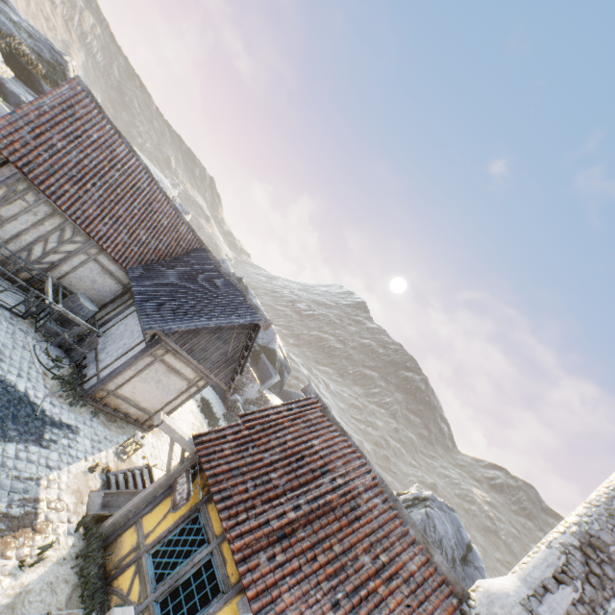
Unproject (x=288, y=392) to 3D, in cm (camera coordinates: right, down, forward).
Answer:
(-205, 929, 3359)

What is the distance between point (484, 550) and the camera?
5828cm

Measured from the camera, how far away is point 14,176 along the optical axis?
9.22 metres

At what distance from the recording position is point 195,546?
6133mm

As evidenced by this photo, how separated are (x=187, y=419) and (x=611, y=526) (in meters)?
15.4

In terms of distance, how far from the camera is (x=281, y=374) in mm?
32188

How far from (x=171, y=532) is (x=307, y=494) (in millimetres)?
2948

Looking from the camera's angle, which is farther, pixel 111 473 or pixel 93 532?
pixel 111 473

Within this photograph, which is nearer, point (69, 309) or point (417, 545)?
point (417, 545)

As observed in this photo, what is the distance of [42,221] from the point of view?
10094 mm

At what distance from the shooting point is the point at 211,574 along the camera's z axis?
5738mm

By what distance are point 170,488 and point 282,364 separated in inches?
984

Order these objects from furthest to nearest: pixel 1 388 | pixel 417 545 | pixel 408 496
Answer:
pixel 408 496
pixel 1 388
pixel 417 545

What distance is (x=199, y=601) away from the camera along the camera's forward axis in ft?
18.2

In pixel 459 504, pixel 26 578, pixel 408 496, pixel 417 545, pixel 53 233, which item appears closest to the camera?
pixel 26 578

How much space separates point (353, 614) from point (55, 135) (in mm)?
14968

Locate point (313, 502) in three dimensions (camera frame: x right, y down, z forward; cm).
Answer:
(13, 418, 661)

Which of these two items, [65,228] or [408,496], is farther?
[408,496]

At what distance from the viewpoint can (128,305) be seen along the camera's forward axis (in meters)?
12.1

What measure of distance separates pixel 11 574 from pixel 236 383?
19648 mm

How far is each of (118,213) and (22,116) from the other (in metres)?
3.62

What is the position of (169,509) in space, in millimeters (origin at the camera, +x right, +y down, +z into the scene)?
(-3027, 4440, 6750)

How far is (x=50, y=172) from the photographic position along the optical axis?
9859mm
